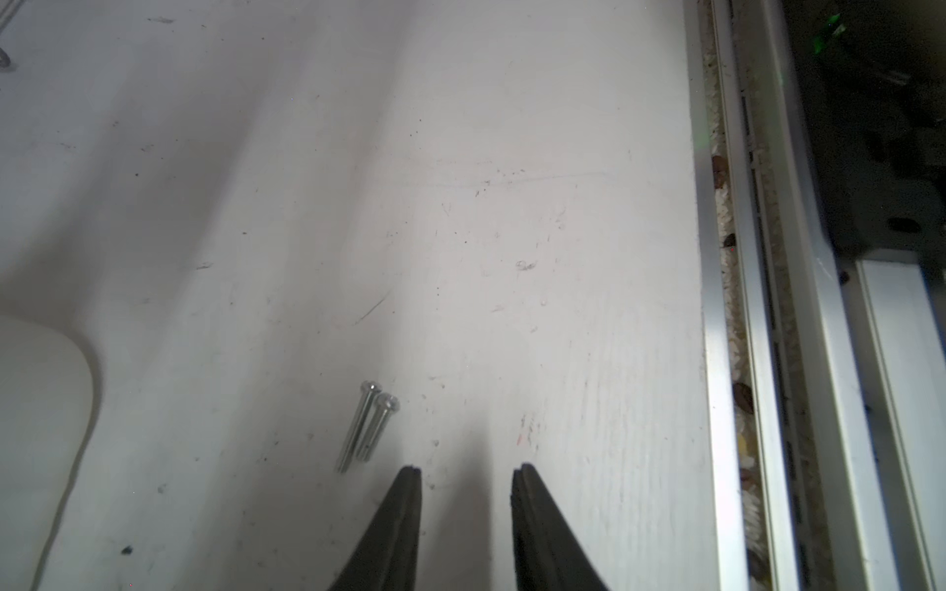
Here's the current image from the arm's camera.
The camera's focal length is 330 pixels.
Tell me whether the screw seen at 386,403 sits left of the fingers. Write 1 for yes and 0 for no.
1

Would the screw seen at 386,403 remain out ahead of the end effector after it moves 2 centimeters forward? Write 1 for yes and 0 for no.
1

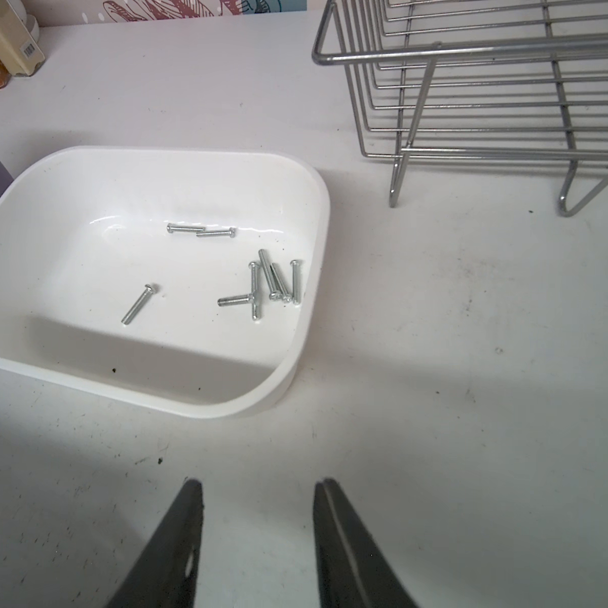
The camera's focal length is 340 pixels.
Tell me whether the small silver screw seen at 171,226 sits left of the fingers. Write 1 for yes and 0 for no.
1

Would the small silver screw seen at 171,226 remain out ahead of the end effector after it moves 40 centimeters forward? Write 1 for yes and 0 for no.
0

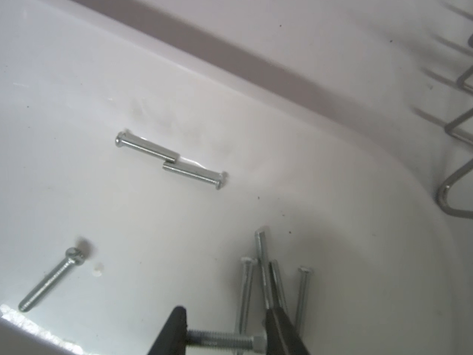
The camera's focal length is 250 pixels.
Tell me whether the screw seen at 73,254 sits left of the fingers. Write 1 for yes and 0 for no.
1

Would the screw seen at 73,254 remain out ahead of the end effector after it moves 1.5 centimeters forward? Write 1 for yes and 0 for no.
1

